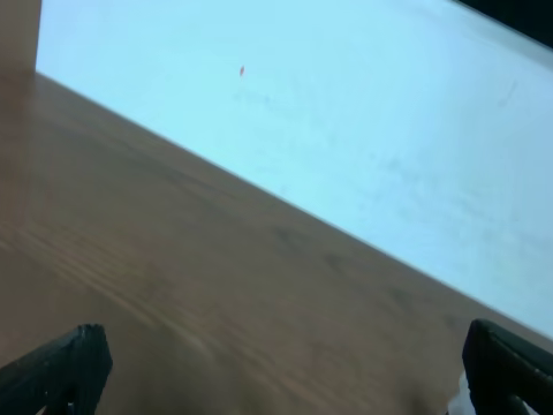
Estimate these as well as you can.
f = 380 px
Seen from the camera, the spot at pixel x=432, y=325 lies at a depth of 0.53 meters.
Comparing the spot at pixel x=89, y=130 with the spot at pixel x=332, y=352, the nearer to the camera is the spot at pixel x=332, y=352.
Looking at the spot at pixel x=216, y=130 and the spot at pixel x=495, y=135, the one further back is the spot at pixel x=216, y=130.
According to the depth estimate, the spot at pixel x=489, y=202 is 0.57 meters from the camera.
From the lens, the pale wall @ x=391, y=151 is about 0.57 meters away.
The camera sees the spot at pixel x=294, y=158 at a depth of 0.61 meters.
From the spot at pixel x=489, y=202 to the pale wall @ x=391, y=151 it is 0.17 meters.
